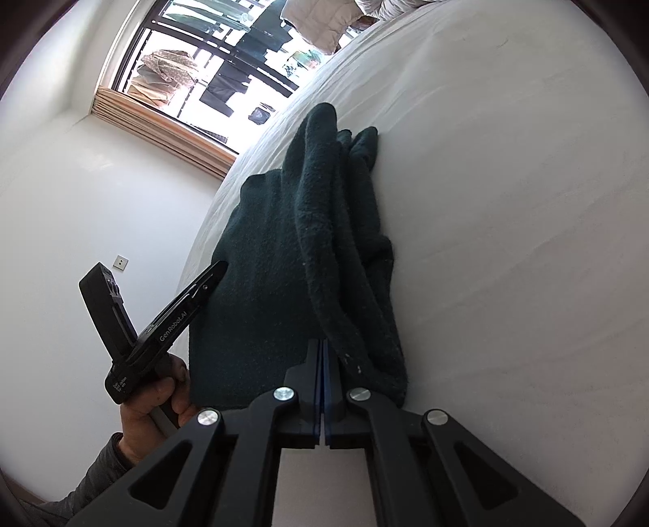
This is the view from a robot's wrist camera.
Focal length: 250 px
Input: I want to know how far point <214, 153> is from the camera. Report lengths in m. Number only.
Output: 2.118
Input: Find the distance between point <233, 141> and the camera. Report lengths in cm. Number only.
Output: 296.2
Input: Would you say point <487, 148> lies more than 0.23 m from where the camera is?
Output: no
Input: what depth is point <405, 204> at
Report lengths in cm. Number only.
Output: 13.6
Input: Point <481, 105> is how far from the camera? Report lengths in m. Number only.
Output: 0.111
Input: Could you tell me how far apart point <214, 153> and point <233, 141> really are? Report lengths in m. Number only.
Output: 1.093
